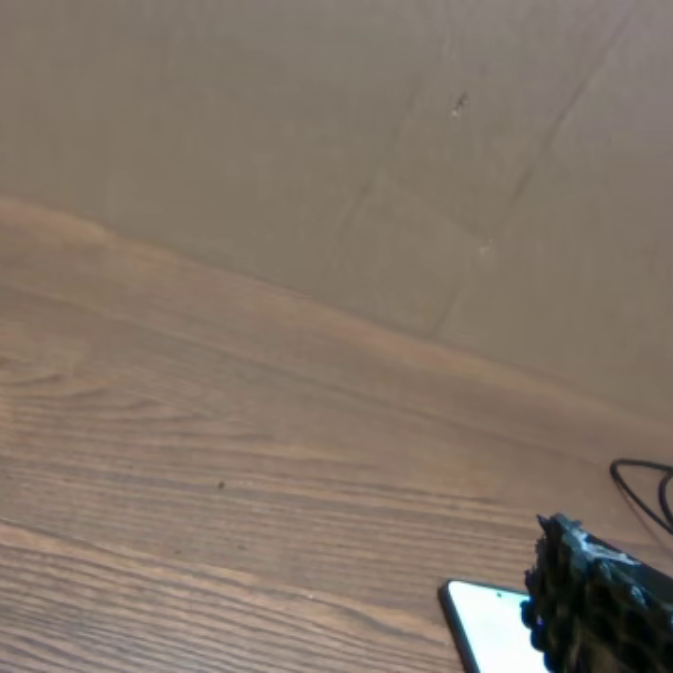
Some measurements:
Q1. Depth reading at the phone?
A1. approximately 34.2 centimetres

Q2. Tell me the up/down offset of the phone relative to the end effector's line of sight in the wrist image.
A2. down by 21.7 centimetres

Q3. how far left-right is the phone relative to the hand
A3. right by 13.0 centimetres

